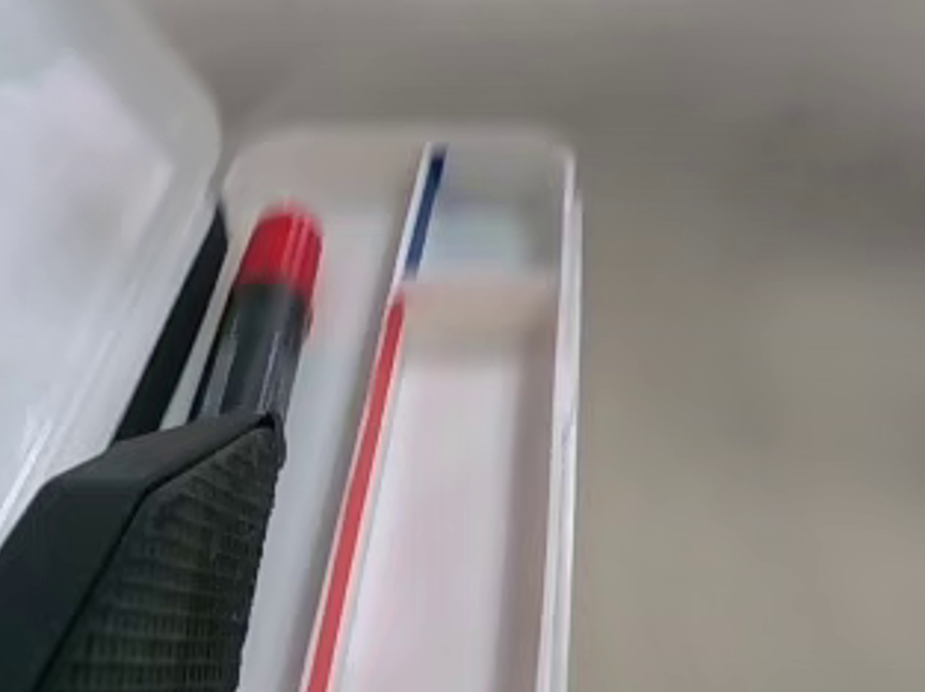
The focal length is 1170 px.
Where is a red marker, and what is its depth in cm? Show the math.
Location: (249, 377)
Endpoints: (226, 308), (305, 332)
Span in the image = √((305 − 226)² + (332 − 308)²) = 83 px
Real span ≈ 1.8 cm
Distance = focal length × real span ÷ span in the image = 1170 × 1.8 ÷ 83 = 25.4 cm
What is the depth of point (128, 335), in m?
0.246
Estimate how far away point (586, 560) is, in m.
0.220
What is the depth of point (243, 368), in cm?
24.7
